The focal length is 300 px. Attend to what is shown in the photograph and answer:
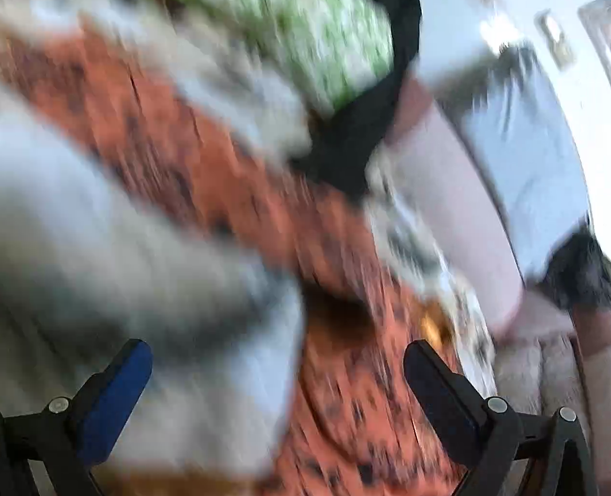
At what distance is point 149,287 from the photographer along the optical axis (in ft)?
0.450

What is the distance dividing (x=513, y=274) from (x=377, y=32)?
2.355 ft

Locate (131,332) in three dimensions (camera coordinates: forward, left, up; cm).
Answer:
(12.1, 8.3, -4.1)

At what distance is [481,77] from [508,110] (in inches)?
4.50

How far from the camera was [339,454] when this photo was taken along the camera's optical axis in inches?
7.01

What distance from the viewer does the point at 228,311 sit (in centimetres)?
14.8

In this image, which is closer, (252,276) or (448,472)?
(252,276)

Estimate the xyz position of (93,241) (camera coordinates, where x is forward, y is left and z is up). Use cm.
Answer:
(12.4, 10.7, 0.4)

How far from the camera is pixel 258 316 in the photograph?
0.517ft

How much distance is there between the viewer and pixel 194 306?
5.62 inches

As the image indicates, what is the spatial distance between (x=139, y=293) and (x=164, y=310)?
1.5 centimetres

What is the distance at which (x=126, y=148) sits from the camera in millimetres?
158

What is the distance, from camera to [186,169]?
19.0 centimetres

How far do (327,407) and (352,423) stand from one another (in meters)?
0.034

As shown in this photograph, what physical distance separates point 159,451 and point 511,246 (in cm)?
89.8

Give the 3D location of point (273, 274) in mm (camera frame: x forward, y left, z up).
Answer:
(172, 19, -16)

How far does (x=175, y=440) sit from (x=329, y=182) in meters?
0.300

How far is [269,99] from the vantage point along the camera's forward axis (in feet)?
1.058

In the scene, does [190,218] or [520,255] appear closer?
[190,218]

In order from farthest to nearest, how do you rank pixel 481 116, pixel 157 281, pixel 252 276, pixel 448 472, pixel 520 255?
pixel 520 255
pixel 481 116
pixel 448 472
pixel 252 276
pixel 157 281

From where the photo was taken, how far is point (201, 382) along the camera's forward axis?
0.417 feet

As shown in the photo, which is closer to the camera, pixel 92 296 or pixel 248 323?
pixel 92 296

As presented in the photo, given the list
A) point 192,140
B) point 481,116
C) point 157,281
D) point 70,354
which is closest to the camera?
point 70,354
